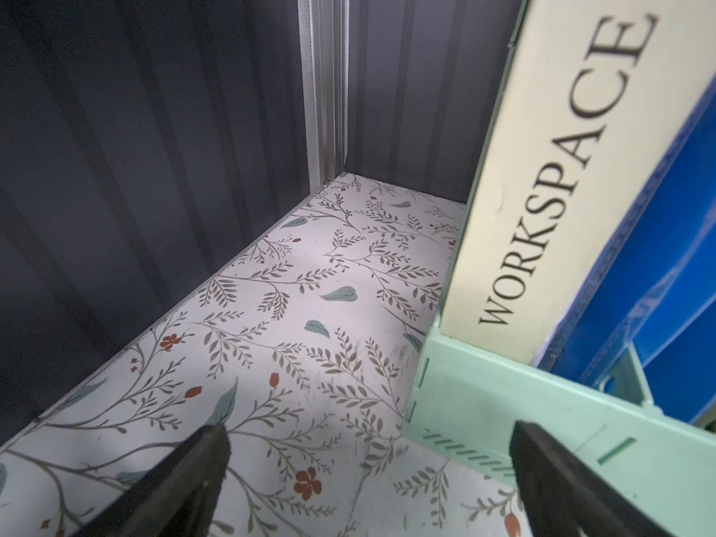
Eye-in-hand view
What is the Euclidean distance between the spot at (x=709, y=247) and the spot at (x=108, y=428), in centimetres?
27.6 cm

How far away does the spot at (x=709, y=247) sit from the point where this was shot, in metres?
0.089 m

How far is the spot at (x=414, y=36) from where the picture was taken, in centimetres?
35.1 cm

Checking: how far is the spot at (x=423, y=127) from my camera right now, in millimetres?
398 mm

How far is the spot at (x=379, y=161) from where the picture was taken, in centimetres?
44.6 cm

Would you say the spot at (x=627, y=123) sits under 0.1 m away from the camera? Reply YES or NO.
YES

